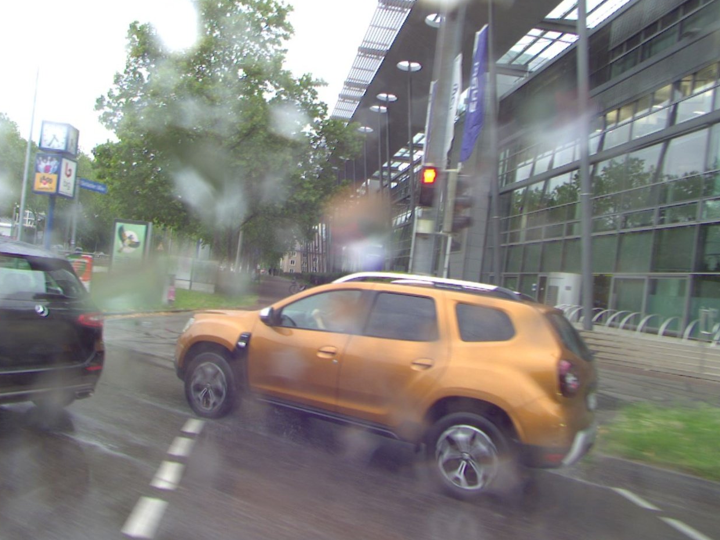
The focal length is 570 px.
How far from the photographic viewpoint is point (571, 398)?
4353 mm

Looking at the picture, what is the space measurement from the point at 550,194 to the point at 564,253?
444 centimetres

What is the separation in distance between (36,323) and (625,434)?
19.8ft

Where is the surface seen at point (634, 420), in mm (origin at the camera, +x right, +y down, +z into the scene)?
(3526, 1872, 7778)

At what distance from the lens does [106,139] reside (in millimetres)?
29258

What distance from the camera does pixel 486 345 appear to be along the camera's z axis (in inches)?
188

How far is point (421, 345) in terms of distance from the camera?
4964 mm

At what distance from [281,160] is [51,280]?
24.2 meters

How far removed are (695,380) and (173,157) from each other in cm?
2315

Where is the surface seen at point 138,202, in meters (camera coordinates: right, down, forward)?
(-12.31, -3.63, 30.82)

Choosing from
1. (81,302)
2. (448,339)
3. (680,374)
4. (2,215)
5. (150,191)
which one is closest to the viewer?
(81,302)

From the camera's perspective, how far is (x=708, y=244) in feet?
136

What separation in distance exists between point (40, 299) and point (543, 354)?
12.6 feet

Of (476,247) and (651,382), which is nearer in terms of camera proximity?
(651,382)

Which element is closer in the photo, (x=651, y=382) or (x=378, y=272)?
(x=651, y=382)

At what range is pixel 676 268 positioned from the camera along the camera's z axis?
2588 centimetres

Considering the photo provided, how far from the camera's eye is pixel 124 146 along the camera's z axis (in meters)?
27.2

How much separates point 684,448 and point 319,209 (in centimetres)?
2575

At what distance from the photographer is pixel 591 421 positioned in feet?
14.1

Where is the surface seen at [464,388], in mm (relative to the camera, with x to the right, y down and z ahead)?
(816, 903, 4613)

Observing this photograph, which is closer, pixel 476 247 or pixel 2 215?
pixel 476 247

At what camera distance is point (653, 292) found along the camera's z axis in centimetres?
2707

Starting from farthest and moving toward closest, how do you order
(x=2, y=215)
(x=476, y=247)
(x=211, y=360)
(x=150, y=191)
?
(x=2, y=215)
(x=476, y=247)
(x=150, y=191)
(x=211, y=360)
